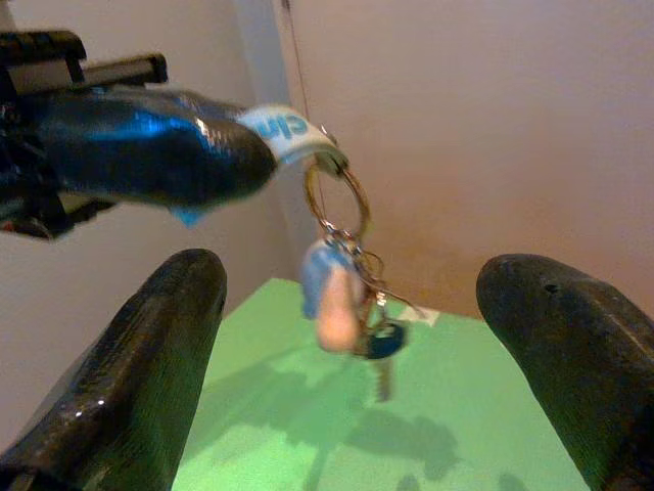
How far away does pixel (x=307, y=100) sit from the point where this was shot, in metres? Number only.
0.905

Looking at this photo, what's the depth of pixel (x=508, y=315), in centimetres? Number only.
9.1

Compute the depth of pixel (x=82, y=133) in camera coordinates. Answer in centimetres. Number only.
10.3

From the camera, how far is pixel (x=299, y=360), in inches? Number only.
20.2

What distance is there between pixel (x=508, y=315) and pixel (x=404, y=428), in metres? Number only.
0.360

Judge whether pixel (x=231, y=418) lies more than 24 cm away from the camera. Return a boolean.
True

